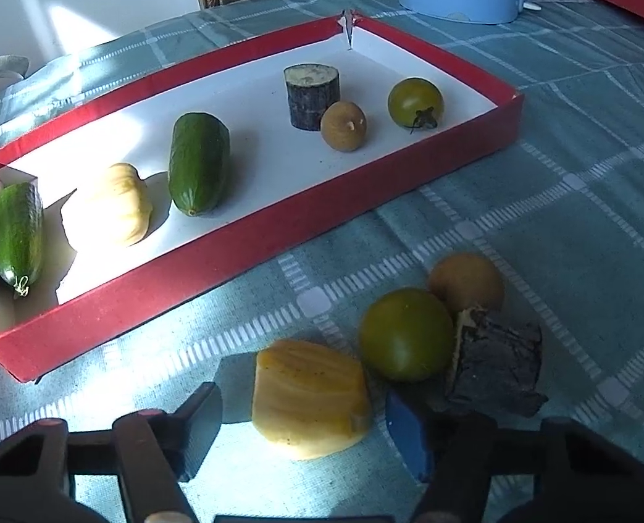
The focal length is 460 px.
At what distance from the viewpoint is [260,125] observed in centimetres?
29.6

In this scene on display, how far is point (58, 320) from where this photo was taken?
0.529 ft

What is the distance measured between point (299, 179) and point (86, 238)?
119 millimetres

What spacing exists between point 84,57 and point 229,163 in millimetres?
345

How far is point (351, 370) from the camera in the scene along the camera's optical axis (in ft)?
0.500

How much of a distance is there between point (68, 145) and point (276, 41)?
0.182m

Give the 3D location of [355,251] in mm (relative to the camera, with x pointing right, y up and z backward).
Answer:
(16, 5, -218)

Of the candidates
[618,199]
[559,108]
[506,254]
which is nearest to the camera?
[506,254]

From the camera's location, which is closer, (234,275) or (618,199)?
(234,275)

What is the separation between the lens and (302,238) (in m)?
0.218

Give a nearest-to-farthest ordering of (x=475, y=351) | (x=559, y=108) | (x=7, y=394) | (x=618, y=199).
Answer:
1. (x=475, y=351)
2. (x=7, y=394)
3. (x=618, y=199)
4. (x=559, y=108)

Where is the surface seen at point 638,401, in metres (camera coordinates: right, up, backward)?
(0.134, -0.057, -0.153)

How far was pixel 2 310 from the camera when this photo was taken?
0.182m

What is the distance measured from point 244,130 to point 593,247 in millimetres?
223

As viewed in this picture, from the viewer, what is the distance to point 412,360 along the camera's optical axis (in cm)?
15.0

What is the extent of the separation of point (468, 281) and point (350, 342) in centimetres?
5.4

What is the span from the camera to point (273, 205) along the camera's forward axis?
19.1 cm

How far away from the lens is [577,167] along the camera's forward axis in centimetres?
25.9

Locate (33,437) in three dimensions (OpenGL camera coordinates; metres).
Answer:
(-0.061, -0.037, -0.079)

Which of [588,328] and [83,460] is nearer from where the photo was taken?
[83,460]

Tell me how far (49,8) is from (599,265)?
75.4cm

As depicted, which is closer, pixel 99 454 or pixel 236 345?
pixel 99 454

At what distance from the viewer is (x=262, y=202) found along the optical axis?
9.53 inches
